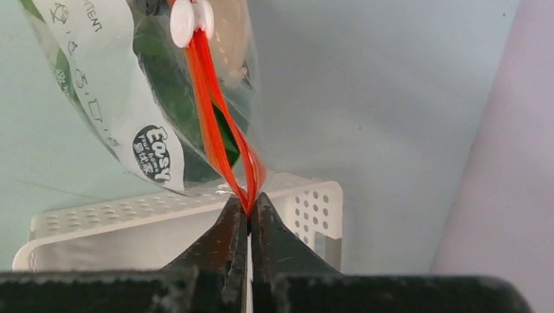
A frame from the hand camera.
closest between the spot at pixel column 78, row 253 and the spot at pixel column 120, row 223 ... The spot at pixel column 120, row 223.
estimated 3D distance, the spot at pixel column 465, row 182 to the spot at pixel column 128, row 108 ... 638 mm.
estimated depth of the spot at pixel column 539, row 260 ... 579 mm.
